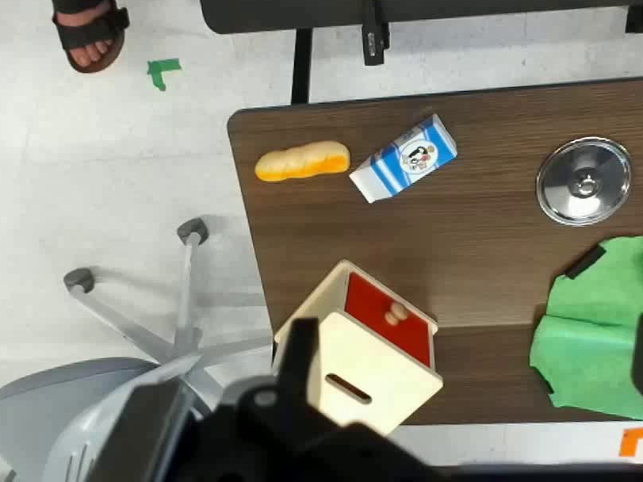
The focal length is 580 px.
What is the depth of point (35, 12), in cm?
123.9
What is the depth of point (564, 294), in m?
0.677
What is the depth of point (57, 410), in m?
1.246
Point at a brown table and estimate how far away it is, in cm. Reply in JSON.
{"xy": [484, 242], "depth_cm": 65.4}
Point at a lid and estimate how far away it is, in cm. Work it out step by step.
Pixel: (583, 181)
Endpoints: (537, 181), (631, 181)
Apparent span = 631 − 537 = 94 px
Physical span ≈ 9.7 cm
Distance = focal length × physical span ÷ apparent span = 580 × 9.7 ÷ 94 = 59.9 cm
